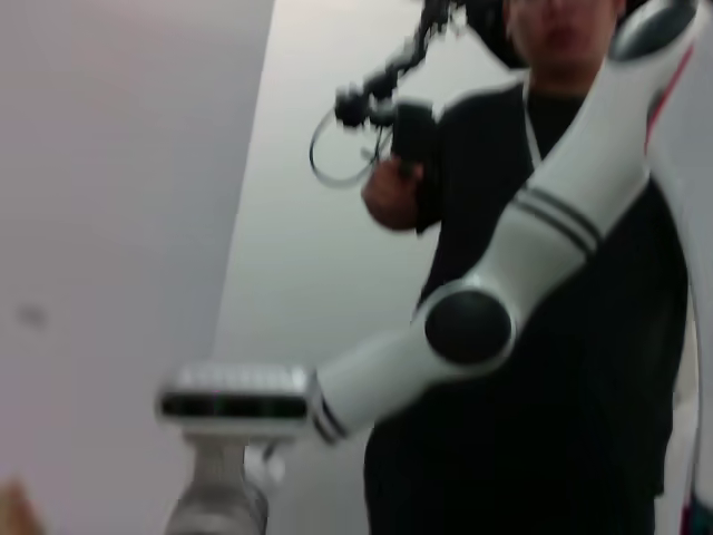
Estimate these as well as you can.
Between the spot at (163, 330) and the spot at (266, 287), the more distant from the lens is the spot at (266, 287).
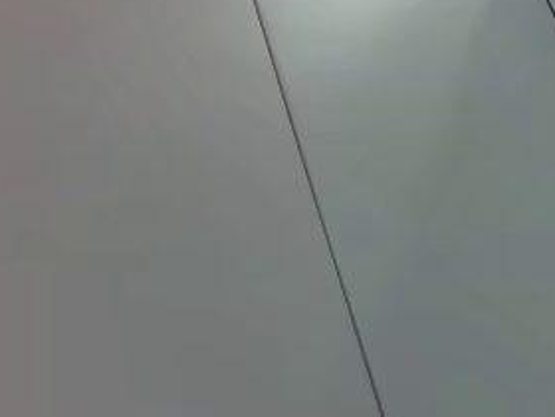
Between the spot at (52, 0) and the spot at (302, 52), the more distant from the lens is the spot at (302, 52).
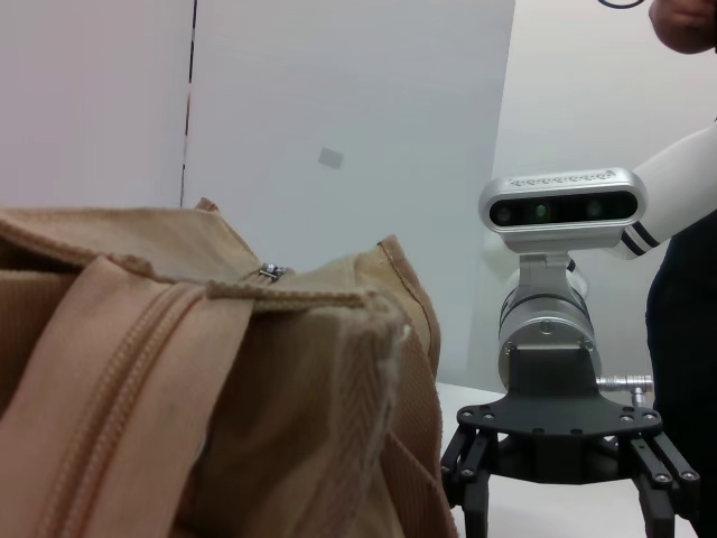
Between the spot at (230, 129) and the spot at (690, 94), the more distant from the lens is the spot at (690, 94).
